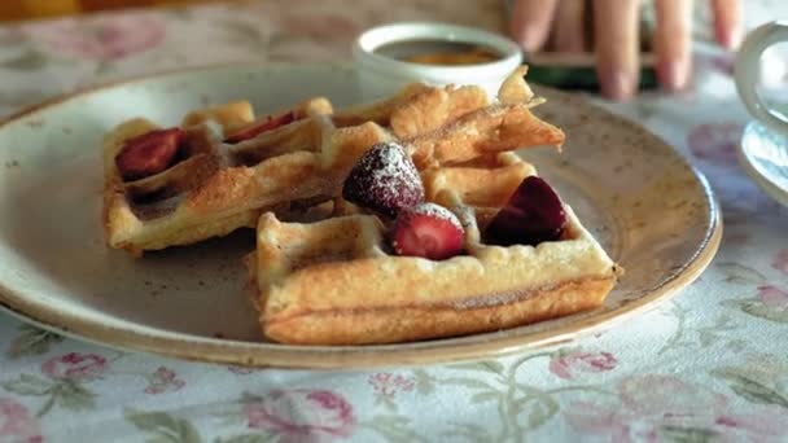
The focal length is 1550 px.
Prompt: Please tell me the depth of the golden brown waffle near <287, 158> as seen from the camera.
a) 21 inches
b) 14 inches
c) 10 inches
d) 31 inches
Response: a)

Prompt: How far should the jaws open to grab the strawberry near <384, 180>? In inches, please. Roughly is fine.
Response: 1 inch

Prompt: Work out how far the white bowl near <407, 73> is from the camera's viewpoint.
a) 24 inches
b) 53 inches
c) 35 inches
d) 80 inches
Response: a)

